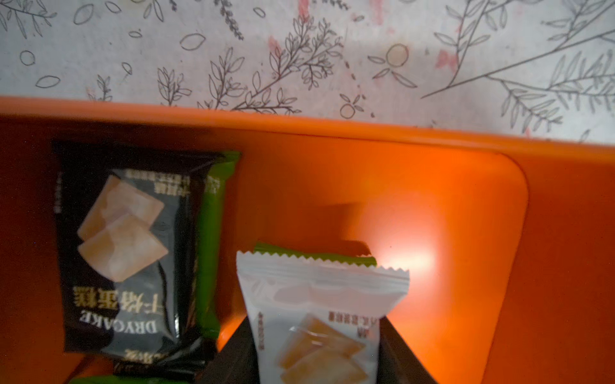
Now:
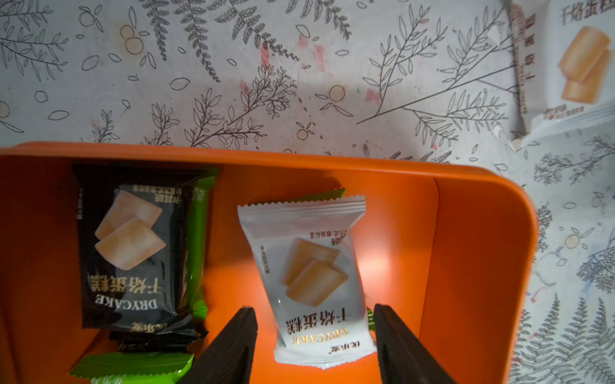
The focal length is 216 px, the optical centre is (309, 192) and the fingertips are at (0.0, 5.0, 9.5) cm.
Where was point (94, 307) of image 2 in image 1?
[79, 326]
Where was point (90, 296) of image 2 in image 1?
[73, 312]
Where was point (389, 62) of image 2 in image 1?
[474, 11]
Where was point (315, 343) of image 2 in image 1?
out of view
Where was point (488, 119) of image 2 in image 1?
[609, 94]
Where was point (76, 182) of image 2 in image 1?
[54, 163]
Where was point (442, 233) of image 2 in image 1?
[525, 259]
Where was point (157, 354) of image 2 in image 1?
[157, 380]
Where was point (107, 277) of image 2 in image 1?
[94, 289]
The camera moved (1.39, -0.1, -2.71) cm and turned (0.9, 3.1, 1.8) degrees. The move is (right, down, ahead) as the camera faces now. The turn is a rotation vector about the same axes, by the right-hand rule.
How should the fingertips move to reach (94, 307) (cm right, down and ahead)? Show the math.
In image 1: (79, 326)
Lens distortion: small
With the camera's turn undone = (79, 326) rotated by (-0.9, -3.1, -1.8) degrees = (55, 347)
Shift in y = 347 - 307 = 40 px
Pixels from centre = 347 - 192 = 155 px
Depth = (focal length · move down - pixels from centre · move ahead) / shift = (216 · (-0.1) - 155 · (-2.71)) / 40 = (-21.6 - (-420.05)) / 40 = 398.45 / 40 = 10.0 cm
Right of the camera ≈ -10.1 cm
Down from the camera ≈ 5.0 cm
Offset = (right, down, depth) - fingertips = (-10.1, 5.0, 10.0) - (0.0, 5.0, 9.5) = (-10.1, 0.0, 0.5) cm
Between the fingers? no
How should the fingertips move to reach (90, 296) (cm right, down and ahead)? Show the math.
In image 1: (73, 312)
Lens distortion: small
With the camera's turn undone = (73, 312) rotated by (-0.9, -3.1, -1.8) degrees = (48, 333)
Shift in x = 48 - 90 = -42 px
Pixels from centre = 48 - 309 = -261 px
Depth = (focal length · move right - pixels from centre · move ahead) / shift = (216 · 1.39 - (-261) · (-2.71)) / (-42) = (300.24 - 707.31) / (-42) = -407.07 / (-42) = 9.7 cm
Right of the camera ≈ -9.9 cm
Down from the camera ≈ 4.4 cm
Offset = (right, down, depth) - fingertips = (-9.9, 4.4, 9.7) - (0.0, 5.0, 9.5) = (-9.9, -0.6, 0.2) cm
Between the fingers? no
